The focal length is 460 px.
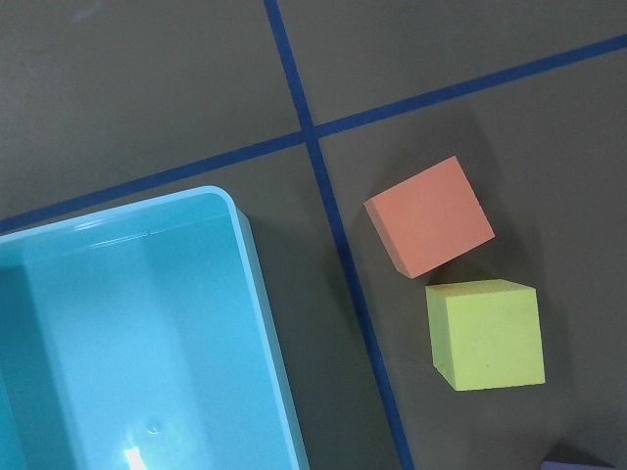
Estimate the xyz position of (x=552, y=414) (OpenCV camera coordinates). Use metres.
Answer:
(0.189, 0.140, 0.360)

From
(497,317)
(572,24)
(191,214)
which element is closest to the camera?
(497,317)

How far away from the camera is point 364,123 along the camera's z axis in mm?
357

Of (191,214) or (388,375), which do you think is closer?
(191,214)

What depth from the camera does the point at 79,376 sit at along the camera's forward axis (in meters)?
0.36

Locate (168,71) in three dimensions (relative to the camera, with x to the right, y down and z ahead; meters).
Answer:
(-0.114, -0.131, 0.359)

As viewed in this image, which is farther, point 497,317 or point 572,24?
point 572,24

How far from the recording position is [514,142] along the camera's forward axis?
0.36 m

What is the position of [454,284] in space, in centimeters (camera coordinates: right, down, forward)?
(10.9, 3.6, 35.4)

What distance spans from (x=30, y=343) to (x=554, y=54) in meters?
0.47

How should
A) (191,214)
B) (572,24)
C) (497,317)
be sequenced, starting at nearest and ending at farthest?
(497,317) < (191,214) < (572,24)

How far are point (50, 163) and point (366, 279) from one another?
0.880 feet

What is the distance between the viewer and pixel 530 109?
0.35 m

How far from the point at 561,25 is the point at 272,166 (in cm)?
25.1

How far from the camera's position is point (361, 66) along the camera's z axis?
1.170 feet

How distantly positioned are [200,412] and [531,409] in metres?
0.26

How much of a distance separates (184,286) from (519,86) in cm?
30.6

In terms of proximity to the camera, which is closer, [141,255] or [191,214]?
[191,214]

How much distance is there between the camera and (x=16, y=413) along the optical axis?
1.193ft

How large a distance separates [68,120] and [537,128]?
370 mm

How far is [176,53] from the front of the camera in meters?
0.36

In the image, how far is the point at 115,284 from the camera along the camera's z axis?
362 mm

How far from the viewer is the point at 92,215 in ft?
0.86
